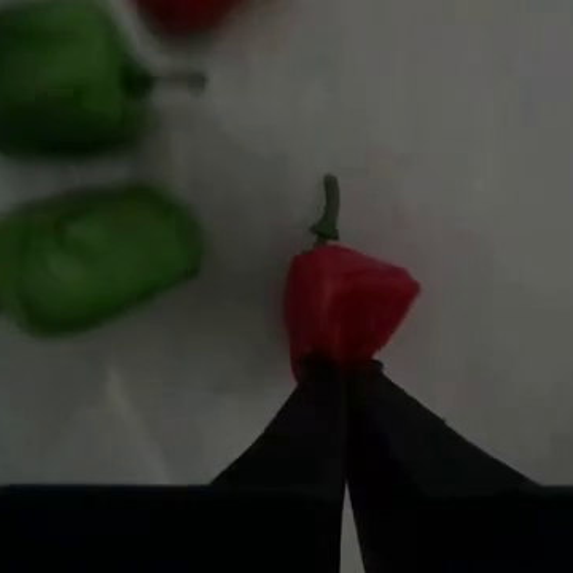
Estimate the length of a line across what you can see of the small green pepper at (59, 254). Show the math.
Actual span ≈ 2.6 cm
Edges: (43, 201), (83, 329)
Span in the image = √((83 - 43)² + (329 - 201)²) = 134 px
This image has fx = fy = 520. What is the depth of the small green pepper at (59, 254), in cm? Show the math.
Depth = focal length × actual span / span in the image = 520 × 2.6 / 134 = 10.1 cm
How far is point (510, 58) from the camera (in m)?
0.12
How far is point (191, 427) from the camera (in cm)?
13.1
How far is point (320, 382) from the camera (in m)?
0.09
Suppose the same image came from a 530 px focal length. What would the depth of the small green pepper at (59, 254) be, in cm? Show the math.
Depth = focal length × actual span / span in the image = 530 × 2.6 / 134 = 10.3 cm
